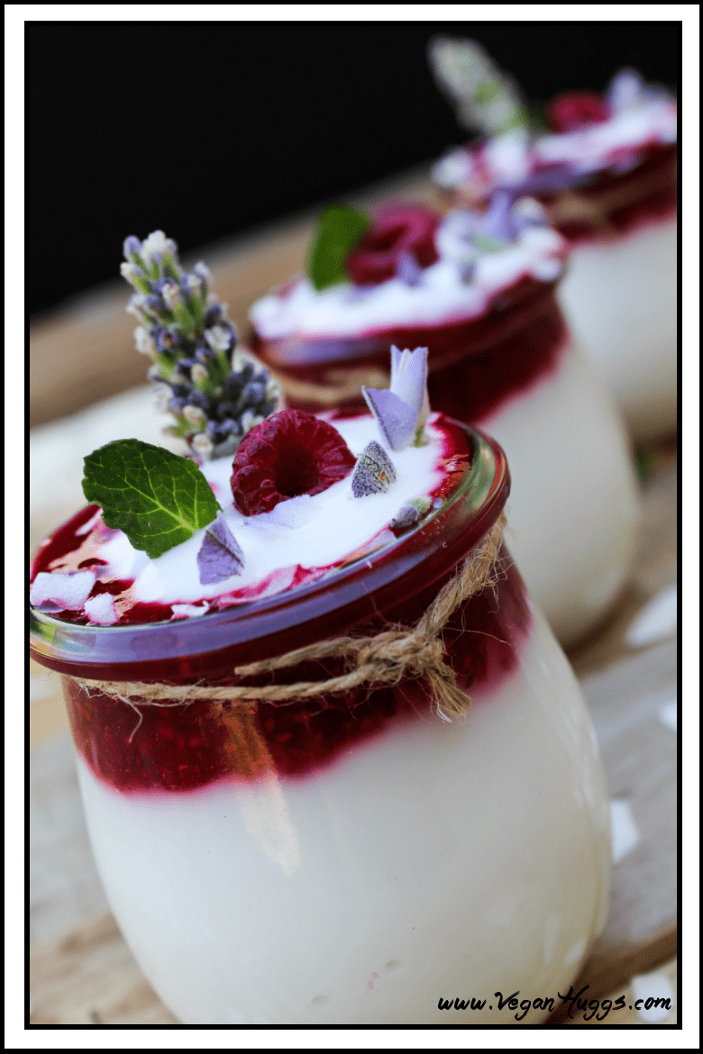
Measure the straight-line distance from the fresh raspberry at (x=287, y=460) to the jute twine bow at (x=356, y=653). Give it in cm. 3.4
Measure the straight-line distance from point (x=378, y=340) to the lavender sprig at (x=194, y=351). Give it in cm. 6.9
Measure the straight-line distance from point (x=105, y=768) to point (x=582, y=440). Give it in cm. 14.3
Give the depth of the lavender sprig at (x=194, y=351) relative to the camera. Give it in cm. 25.4
